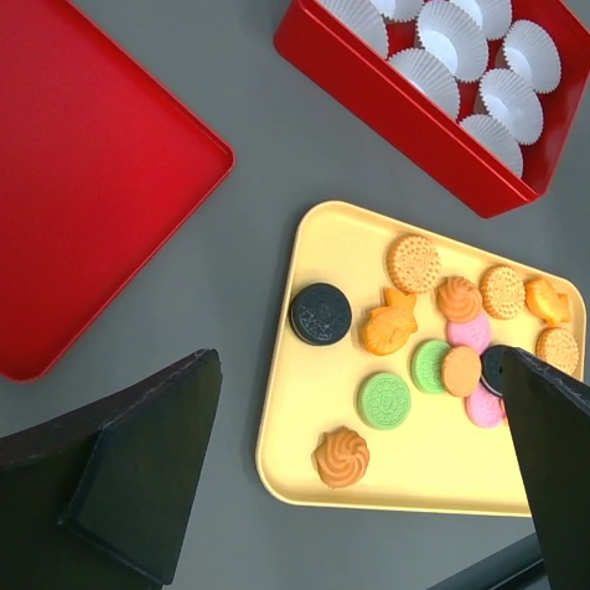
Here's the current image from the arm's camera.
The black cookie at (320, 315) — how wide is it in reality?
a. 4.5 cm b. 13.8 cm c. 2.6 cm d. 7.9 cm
a

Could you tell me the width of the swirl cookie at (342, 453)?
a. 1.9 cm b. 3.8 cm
b

